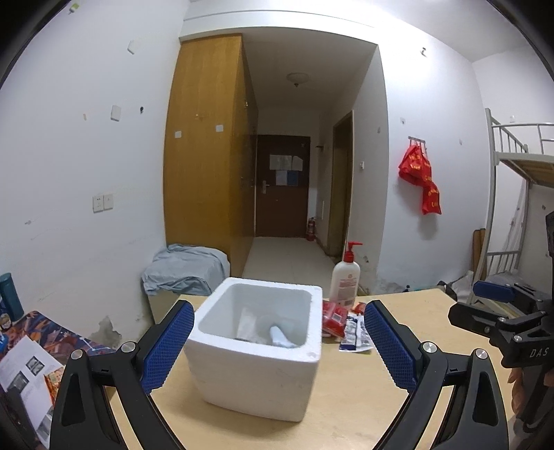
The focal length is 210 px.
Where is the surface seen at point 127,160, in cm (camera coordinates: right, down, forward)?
(-94.8, -50.8, 102.9)

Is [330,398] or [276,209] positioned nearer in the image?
[330,398]

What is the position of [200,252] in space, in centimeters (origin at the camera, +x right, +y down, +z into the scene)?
(-61.4, 9.3, 160.2)

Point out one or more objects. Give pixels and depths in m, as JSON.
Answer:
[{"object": "white packet", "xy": [247, 323], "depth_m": 0.365}]

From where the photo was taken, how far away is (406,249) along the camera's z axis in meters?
1.666

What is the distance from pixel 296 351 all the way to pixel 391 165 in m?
1.723

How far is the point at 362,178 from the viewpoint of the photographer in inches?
79.25

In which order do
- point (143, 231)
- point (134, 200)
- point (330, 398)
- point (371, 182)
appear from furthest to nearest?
point (371, 182) > point (143, 231) > point (134, 200) > point (330, 398)

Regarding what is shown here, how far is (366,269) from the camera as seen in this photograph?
1.920 meters

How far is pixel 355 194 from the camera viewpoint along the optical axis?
2.223 m

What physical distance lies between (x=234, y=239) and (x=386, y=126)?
1.696 metres

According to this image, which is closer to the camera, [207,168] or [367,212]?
[207,168]

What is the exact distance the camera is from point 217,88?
1372mm

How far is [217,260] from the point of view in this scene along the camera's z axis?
1.568m

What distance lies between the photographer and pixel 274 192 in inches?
161.12

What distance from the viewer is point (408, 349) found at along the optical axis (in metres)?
0.065

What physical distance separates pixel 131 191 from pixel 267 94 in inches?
108.94

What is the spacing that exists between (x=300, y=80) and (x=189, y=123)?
177.6cm
